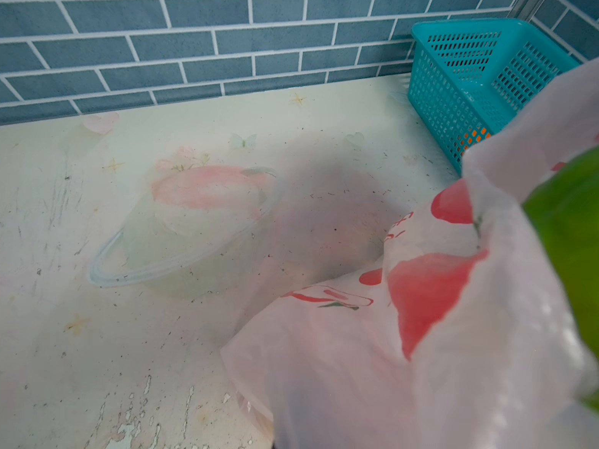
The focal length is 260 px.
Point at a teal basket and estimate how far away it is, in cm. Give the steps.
Position in the image: (486, 63)
Edge pixels: (419, 115), (522, 21)
Apparent size = √((522 − 419)² + (115 − 21)²) = 139 px
Physical size ≈ 26.2 cm
Distance = focal length × physical size ÷ apparent size = 260 × 26.2 ÷ 139 = 49.0 cm
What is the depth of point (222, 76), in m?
0.472
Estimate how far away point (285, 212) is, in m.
0.374
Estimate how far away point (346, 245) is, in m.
0.359
